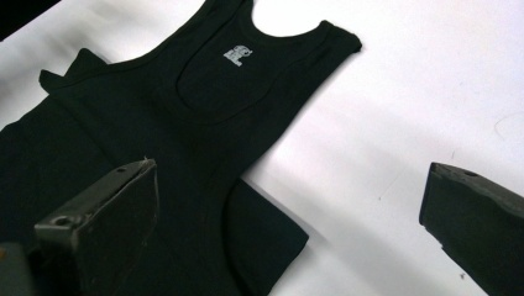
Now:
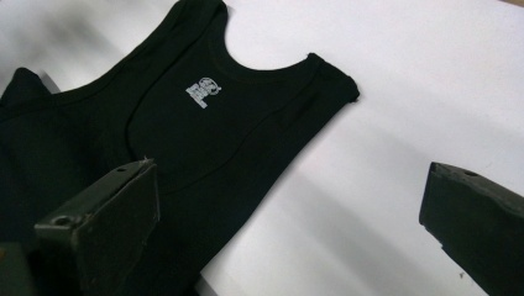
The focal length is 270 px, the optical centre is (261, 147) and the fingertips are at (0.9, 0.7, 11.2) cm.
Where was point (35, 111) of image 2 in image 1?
[101, 75]
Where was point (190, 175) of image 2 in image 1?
[232, 110]
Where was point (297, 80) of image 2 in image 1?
[312, 40]
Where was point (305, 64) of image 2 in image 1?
[318, 29]
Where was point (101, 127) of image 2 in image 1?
[156, 84]
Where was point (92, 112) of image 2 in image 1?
[147, 75]
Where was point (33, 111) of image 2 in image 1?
[100, 75]
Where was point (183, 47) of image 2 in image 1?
[219, 25]
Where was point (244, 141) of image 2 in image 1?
[274, 84]
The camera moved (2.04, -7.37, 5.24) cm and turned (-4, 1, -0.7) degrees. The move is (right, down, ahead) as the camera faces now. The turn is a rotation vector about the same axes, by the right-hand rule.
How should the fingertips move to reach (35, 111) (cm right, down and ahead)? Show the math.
Same point in image 1: (101, 75)
Lens distortion: small
Corrected for the turn = (101, 75) rotated by (4, -1, 0.7) degrees = (92, 51)
Disparity in y = 51 − 111 = -60 px
Pixels from centre = 51 − 147 = -96 px
Depth = (focal length × move down − pixels from centre × move ahead) ÷ disparity = (270 × (-7.37) − (-96) × 5.24) ÷ (-60) = (-1989.9 − (-503.04)) ÷ (-60) = -1486.86 ÷ (-60) = 24.8 cm
Right of the camera ≈ -21.1 cm
Down from the camera ≈ -3.4 cm
From the fingertips = (right, down, depth) − fingertips = (-21.1, -3.4, 24.8) − (0.9, 0.7, 11.2) = (-22.0, -4.1, 13.6) cm
Between the fingers? no
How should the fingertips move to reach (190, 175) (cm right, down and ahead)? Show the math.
Same point in image 1: (232, 110)
Lens distortion: small
Corrected for the turn = (232, 110) rotated by (4, -1, 0.7) degrees = (227, 90)
Disparity in y = 90 − 175 = -85 px
Pixels from centre = 90 − 147 = -57 px
Depth = (focal length × move down − pixels from centre × move ahead) ÷ disparity = (270 × (-7.37) − (-57) × 5.24) ÷ (-85) = (-1989.9 − (-298.68)) ÷ (-85) = -1691.22 ÷ (-85) = 19.9 cm
Right of the camera = (x − centre x) × depth ÷ focal length = (190 − 261) × 19.9 ÷ 270 = -5.2 cm
Down from the camera = (y − centre y) × depth ÷ focal length = (175 − 147) × 19.9 ÷ 270 = 2.1 cm
From the fingertips = (right, down, depth) − fingertips = (-5.2, 2.1, 19.9) − (0.9, 0.7, 11.2) = (-6.1, 1.4, 8.7) cm
Between the fingers? no
